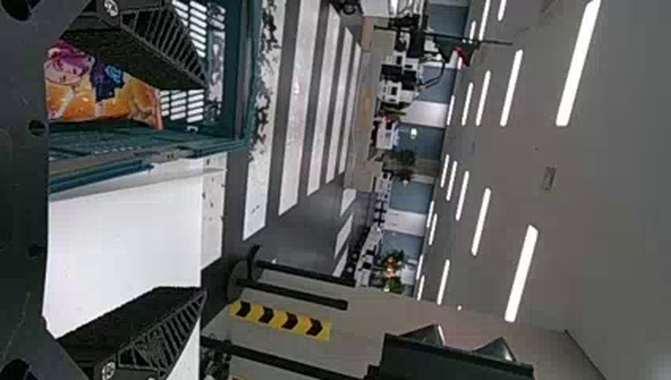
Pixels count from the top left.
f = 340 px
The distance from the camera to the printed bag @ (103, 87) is 0.36 m.
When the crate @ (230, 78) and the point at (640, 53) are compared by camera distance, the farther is the point at (640, 53).
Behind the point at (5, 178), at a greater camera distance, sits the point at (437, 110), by 11.81 m.
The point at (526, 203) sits 4.29 m from the camera.
